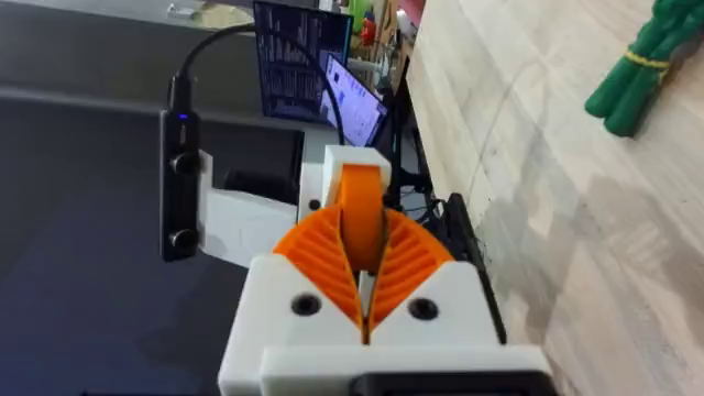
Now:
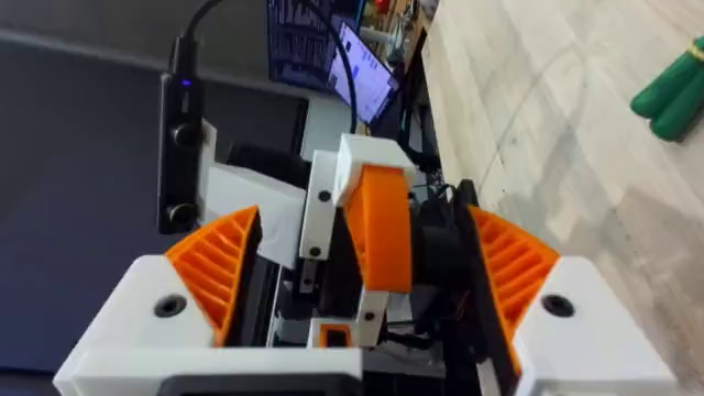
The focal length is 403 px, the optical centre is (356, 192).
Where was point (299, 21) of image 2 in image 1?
[289, 58]
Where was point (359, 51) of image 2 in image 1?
[347, 81]
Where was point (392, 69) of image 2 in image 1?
[380, 96]
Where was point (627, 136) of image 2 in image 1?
[589, 136]
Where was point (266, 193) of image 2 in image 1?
[263, 210]
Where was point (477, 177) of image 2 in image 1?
[465, 189]
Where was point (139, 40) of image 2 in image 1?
[136, 87]
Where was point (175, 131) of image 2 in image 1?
[174, 161]
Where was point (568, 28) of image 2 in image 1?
[530, 44]
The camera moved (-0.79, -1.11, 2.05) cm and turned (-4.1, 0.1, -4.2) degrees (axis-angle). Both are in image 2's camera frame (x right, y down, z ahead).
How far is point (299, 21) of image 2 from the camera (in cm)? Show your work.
Match in image 1: (289, 58)
Lens distortion: small
Corrected for the turn = (289, 58) rotated by (4.1, -0.1, 4.2) degrees = (298, 20)
Parallax in x = 298 - 299 = -1 px, too small to triangulate
Depth by eye: about 110.9 cm
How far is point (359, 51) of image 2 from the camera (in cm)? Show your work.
Match in image 1: (347, 81)
Lens distortion: small
Corrected for the turn = (347, 81) rotated by (4.1, -0.1, 4.2) degrees = (355, 49)
Parallax in x = 355 - 359 = -4 px, too small to triangulate
Depth by eye: about 77.9 cm
